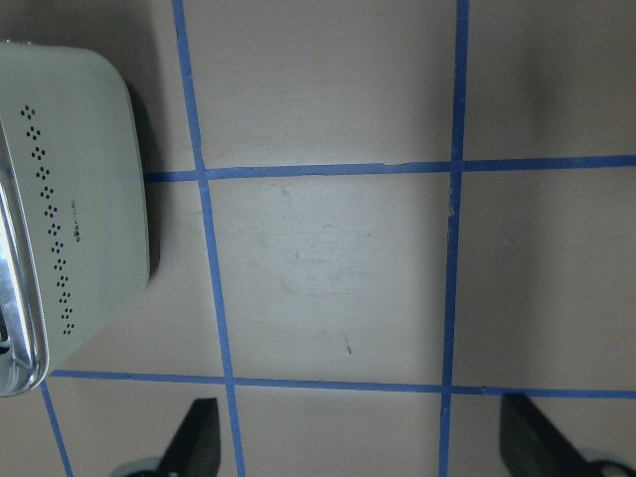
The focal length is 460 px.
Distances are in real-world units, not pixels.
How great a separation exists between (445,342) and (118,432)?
0.42 meters

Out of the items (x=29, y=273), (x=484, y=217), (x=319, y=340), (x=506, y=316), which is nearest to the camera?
(x=29, y=273)

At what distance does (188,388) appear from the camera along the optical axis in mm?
536

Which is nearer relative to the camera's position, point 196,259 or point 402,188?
point 402,188

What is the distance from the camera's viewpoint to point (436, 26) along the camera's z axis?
0.38 m

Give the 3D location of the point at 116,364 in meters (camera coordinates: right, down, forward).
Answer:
(-0.238, 0.145, 0.539)

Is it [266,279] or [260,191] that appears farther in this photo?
[266,279]

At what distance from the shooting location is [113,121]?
1.283ft

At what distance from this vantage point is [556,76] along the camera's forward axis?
1.242 ft

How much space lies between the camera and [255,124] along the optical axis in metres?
0.42

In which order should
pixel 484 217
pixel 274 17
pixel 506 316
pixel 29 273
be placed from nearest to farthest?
pixel 29 273, pixel 274 17, pixel 484 217, pixel 506 316

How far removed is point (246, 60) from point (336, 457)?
1.453 ft

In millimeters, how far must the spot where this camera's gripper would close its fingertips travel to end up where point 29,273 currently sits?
255

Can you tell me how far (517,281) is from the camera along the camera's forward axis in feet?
1.45

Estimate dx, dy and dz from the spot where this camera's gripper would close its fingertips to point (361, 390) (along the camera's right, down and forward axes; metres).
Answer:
(0.032, 0.106, 0.344)

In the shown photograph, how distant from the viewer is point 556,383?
47.0 centimetres

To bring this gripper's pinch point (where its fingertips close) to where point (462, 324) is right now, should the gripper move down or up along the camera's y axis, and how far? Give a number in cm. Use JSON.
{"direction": "down", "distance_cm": 2.7}

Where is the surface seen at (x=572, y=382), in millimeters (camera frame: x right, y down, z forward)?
(256, 144, 467)

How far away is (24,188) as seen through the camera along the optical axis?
29.7 cm

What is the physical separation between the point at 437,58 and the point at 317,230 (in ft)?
0.61

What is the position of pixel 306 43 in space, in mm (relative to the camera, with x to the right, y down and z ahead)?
(-12, -170, 397)

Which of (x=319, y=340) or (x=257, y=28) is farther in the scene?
(x=319, y=340)

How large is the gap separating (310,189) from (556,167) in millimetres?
219

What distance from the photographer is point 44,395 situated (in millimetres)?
571

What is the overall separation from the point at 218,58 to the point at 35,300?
24.8 centimetres

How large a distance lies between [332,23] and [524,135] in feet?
0.62

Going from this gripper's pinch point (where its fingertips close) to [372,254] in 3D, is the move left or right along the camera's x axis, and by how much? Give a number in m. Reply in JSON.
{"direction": "right", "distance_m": 0.038}
